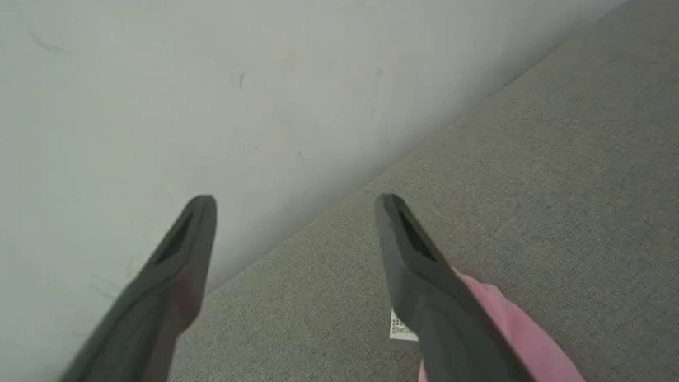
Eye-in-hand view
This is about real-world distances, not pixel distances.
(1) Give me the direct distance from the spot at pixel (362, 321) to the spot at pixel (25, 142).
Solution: 31.1 centimetres
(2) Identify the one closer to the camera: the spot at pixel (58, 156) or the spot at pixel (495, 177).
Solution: The spot at pixel (58, 156)
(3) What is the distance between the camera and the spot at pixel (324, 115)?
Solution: 46.1 centimetres
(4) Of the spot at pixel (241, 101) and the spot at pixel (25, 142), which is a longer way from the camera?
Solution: The spot at pixel (241, 101)
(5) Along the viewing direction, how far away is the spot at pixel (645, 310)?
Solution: 29.2 centimetres
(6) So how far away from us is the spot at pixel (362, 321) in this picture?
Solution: 33.2 centimetres
